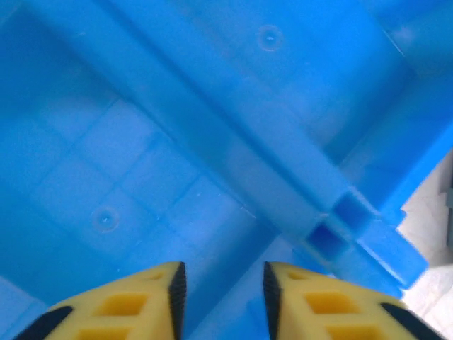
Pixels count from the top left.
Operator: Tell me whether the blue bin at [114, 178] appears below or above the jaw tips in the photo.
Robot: In the photo, the blue bin at [114, 178] is above the jaw tips.
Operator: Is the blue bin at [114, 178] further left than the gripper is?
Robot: Yes
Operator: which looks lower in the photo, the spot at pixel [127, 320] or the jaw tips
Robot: The spot at pixel [127, 320] is lower in the photo.
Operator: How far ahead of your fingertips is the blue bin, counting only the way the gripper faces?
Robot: Still 8.1 centimeters.
